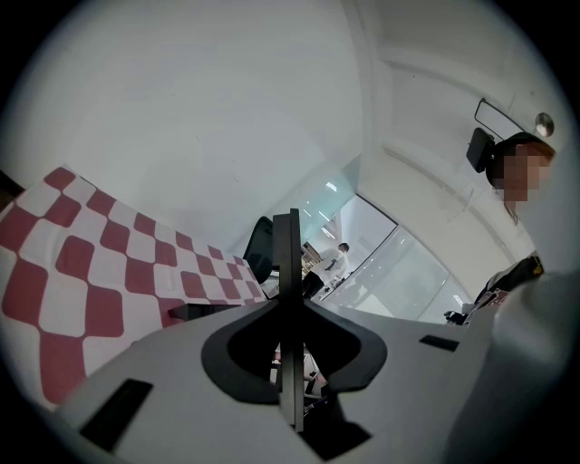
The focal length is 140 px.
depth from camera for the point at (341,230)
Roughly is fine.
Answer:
Roughly 356 cm.
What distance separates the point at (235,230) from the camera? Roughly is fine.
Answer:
Roughly 127 cm.
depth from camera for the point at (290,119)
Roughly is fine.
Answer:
Roughly 85 cm.
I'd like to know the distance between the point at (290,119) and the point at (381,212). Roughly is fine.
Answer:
Roughly 199 cm.
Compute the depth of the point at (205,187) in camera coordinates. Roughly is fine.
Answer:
Roughly 84 cm.
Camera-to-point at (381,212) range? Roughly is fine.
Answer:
Roughly 202 cm.
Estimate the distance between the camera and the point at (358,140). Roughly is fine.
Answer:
Roughly 141 cm.
